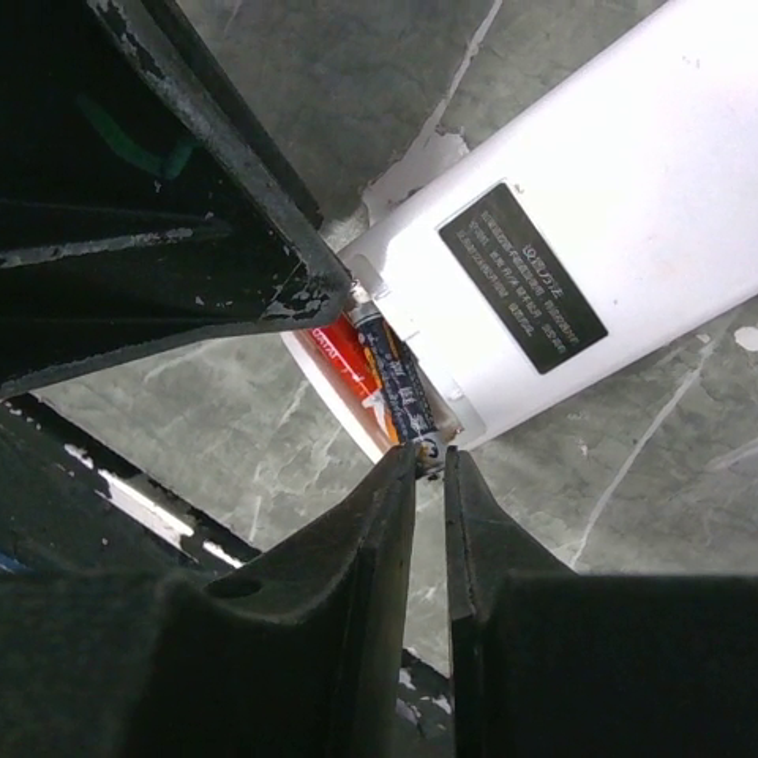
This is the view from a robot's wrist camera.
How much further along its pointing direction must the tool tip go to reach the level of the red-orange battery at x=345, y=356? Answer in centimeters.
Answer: The red-orange battery at x=345, y=356 is 2.6 cm ahead.
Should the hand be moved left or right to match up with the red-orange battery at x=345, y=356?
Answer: Left, judging by the image.
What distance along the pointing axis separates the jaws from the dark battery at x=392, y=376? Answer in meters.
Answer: Looks like 0.017 m.
